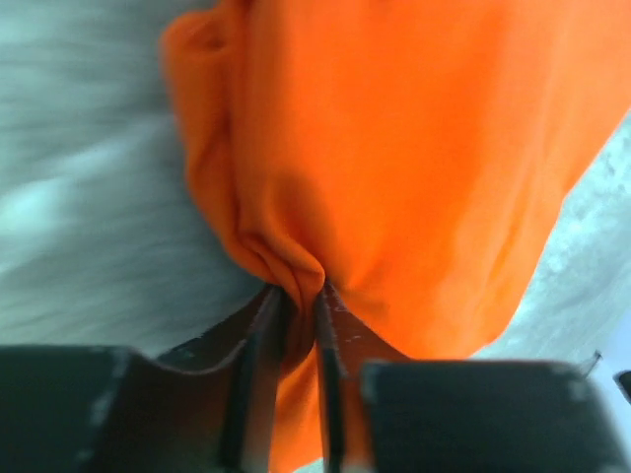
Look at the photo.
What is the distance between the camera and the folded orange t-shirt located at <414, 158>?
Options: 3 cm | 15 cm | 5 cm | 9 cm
15 cm
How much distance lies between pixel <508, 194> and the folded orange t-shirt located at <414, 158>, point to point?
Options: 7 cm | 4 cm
7 cm
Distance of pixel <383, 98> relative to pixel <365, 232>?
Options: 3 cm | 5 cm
5 cm
